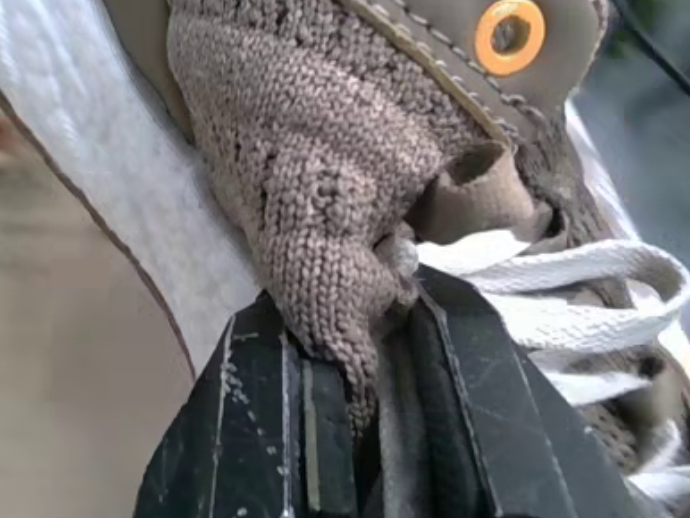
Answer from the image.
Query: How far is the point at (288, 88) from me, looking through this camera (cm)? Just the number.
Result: 7.6
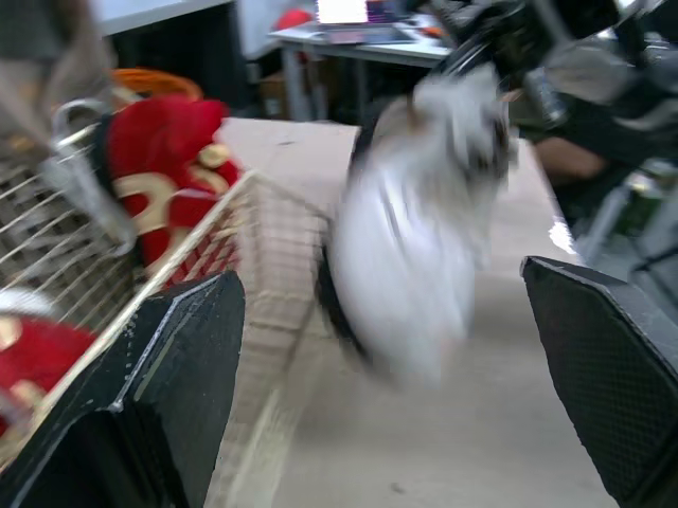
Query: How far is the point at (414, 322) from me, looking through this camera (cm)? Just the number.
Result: 14.0
